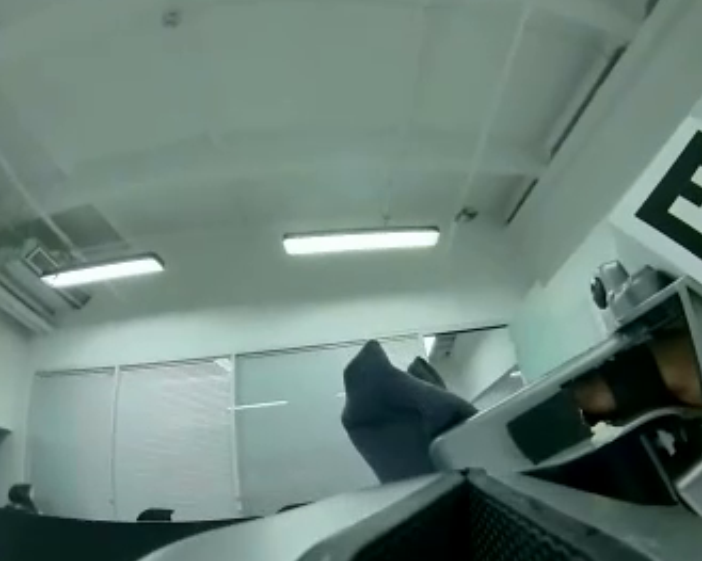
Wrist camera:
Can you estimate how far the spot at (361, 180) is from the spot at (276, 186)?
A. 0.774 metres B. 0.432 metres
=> A
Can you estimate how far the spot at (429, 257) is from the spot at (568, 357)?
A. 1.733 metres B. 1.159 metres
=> A
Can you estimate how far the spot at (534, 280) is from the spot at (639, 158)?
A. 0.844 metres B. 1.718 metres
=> B
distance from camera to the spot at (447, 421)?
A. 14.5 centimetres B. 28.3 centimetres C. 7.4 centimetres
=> A
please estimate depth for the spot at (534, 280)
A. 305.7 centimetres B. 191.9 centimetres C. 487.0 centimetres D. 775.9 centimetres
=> A
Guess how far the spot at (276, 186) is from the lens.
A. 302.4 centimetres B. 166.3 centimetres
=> A
